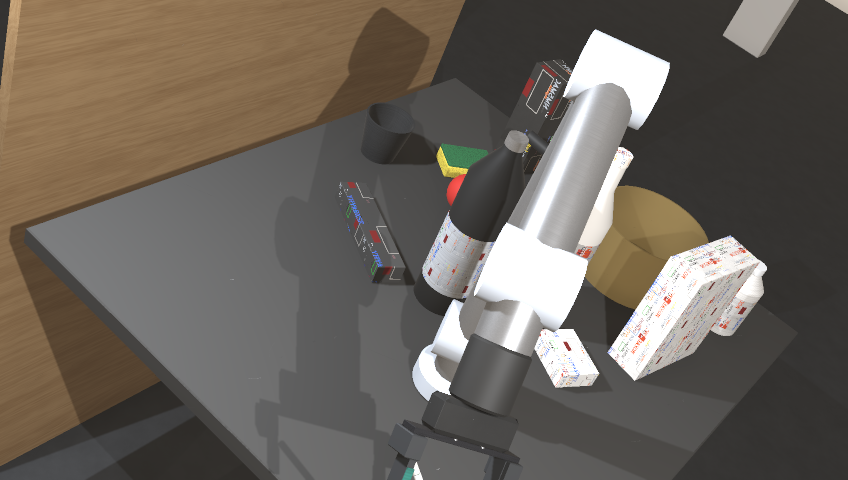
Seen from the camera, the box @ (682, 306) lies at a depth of 152 cm.
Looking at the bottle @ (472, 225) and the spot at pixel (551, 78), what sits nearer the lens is the bottle @ (472, 225).
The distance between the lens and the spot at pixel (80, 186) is 153 cm.
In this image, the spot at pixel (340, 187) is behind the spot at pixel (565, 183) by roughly 67 cm.
